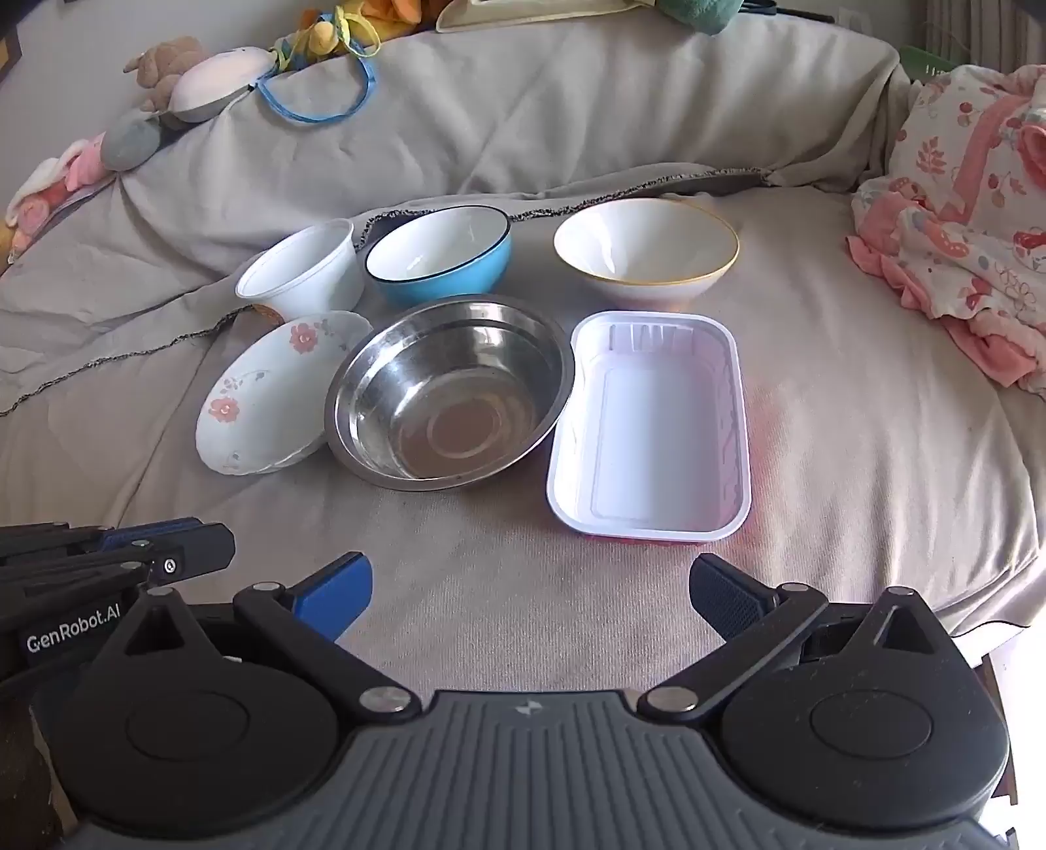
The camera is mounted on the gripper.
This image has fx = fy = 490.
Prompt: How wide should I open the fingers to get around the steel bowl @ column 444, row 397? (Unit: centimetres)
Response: Just about 17.0 centimetres.

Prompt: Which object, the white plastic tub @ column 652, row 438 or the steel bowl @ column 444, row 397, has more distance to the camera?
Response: The steel bowl is farther.

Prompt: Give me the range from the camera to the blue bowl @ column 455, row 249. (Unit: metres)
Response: Roughly 0.459 metres.

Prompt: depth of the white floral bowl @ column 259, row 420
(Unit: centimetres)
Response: I'd estimate 40.0 centimetres.

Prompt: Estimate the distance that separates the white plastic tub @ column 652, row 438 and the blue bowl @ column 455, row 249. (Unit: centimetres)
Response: About 28.1 centimetres, straight-line.

